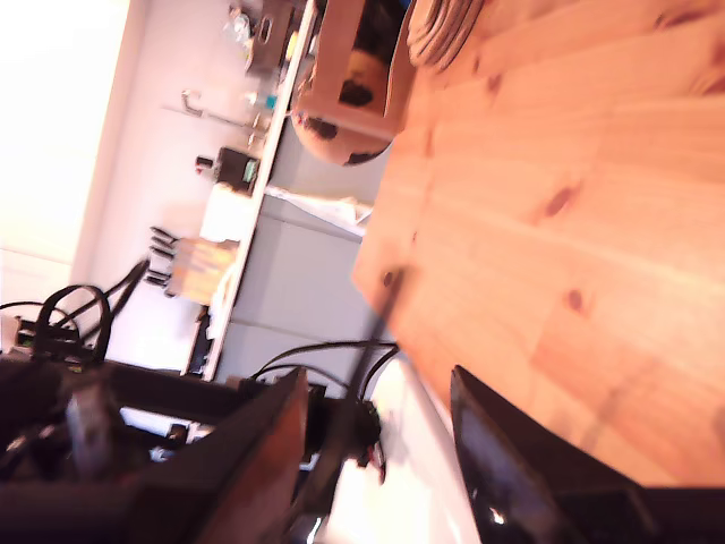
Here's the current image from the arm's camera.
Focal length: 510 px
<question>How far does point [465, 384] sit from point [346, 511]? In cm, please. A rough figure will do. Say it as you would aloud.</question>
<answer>Fifty-three centimetres</answer>
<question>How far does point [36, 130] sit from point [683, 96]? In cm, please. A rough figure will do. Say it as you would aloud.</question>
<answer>Two hundred twenty centimetres</answer>
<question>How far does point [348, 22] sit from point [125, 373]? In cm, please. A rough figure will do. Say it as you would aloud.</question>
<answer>Sixty-seven centimetres</answer>
